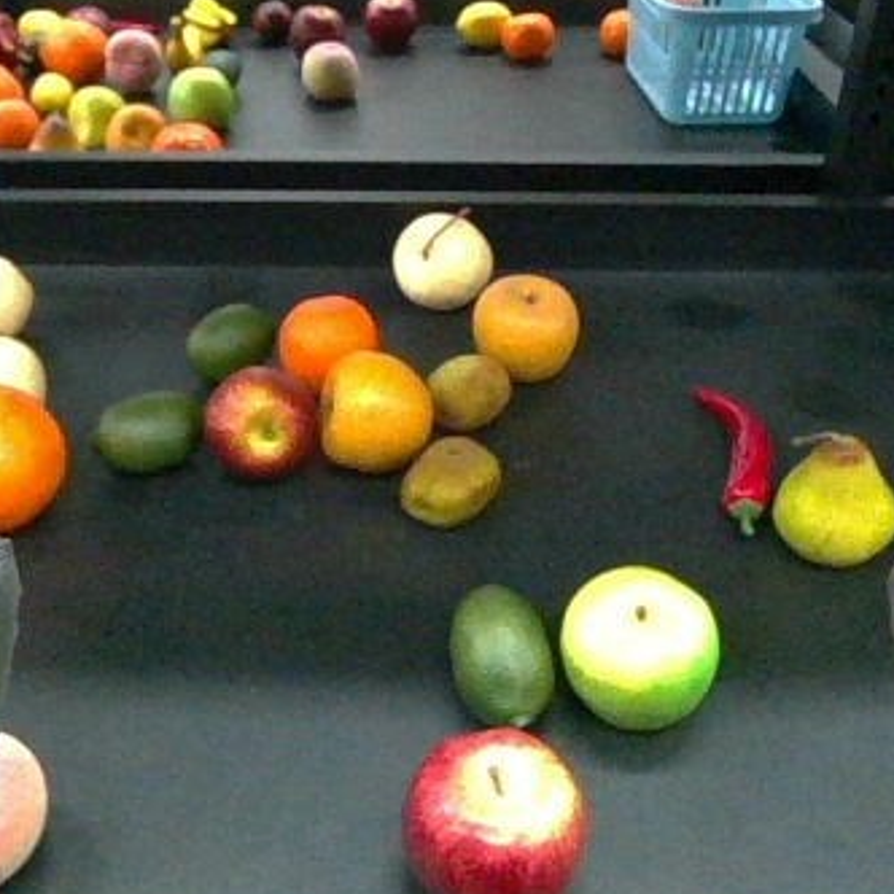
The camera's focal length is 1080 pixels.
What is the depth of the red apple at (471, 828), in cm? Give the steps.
Real span ≈ 8.2 cm
Edges: (402, 828), (585, 828)
Span in the image = 585 - 402 = 183 px
Distance from the camera = focal length × real span / span in the image = 1080 × 8.2 / 183 = 48.4 cm
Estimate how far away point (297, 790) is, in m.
0.56
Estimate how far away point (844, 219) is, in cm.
103.4
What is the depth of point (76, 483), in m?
0.77
